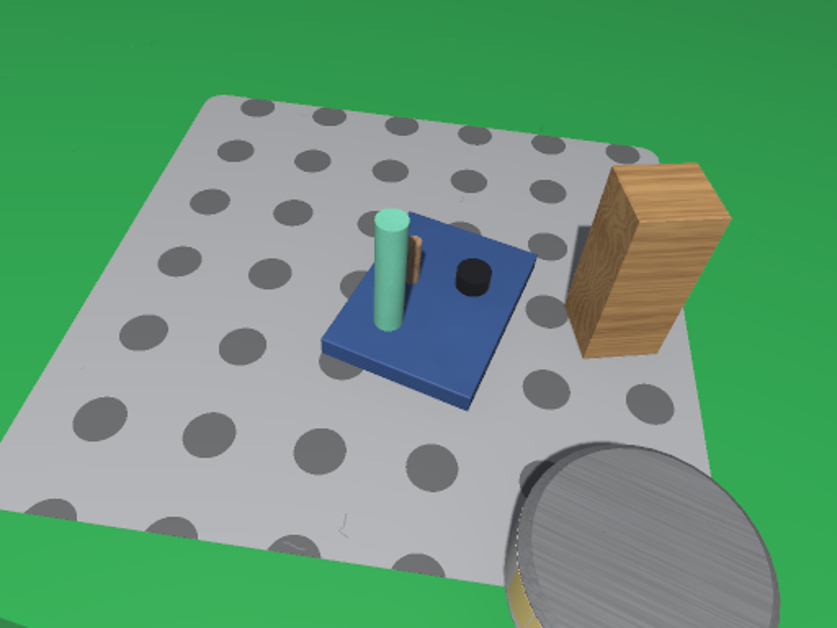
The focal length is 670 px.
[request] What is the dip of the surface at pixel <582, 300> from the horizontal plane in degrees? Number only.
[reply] 90
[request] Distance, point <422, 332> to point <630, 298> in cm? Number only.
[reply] 9.0
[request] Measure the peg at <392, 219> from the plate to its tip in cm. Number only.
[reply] 6.0
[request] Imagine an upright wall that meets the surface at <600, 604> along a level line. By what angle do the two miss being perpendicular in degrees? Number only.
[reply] 0
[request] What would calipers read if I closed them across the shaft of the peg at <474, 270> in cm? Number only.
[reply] 1.7
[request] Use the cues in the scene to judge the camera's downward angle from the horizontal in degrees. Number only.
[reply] 50
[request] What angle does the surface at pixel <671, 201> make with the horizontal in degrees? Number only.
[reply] 0
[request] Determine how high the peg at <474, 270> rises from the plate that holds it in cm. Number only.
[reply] 0.9
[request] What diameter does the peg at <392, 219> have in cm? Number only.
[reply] 1.3
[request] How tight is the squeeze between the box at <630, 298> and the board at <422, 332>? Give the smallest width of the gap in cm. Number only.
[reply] 2.1
